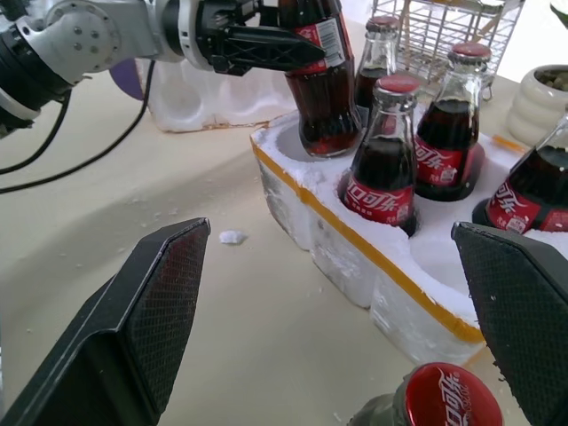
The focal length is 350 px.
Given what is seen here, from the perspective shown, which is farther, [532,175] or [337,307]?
[337,307]

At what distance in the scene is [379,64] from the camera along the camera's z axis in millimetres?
314

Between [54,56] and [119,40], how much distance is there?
4.7cm

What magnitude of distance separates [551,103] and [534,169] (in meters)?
0.29

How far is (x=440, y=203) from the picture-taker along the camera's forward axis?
0.958 feet

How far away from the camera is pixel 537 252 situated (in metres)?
0.07

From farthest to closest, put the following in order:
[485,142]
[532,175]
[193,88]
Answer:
[193,88] > [485,142] > [532,175]

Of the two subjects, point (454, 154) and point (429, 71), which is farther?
point (429, 71)

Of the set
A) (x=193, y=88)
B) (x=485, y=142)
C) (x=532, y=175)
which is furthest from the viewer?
(x=193, y=88)

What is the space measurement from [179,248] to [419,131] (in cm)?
25.4

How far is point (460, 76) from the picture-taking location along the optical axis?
0.24m

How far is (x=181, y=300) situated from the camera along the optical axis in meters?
0.08

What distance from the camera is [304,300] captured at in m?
0.32

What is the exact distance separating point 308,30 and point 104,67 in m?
0.16

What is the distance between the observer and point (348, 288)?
298 millimetres

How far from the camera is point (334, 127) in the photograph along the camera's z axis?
30.1cm

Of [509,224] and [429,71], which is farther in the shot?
[429,71]

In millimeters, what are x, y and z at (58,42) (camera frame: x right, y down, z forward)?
(-159, -123, 248)

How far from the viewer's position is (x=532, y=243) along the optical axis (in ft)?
0.25

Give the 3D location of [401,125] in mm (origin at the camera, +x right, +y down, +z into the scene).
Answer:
(78, -56, 223)

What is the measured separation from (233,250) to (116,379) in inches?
12.02

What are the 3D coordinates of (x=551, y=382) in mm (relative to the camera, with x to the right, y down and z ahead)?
(50, 31, 64)

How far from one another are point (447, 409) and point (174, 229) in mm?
88
